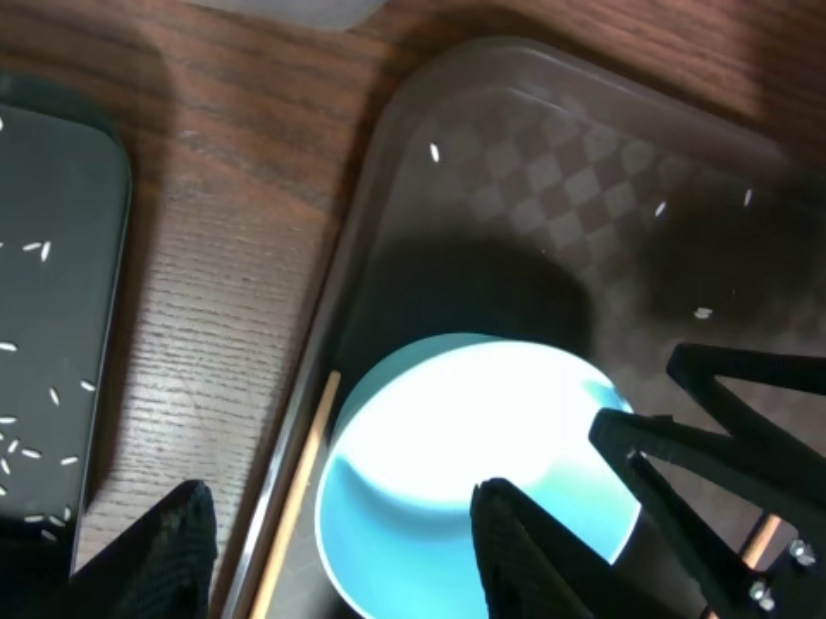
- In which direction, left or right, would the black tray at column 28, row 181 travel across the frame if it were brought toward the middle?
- Right.
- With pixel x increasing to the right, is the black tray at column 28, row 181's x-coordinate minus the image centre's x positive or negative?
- Negative.
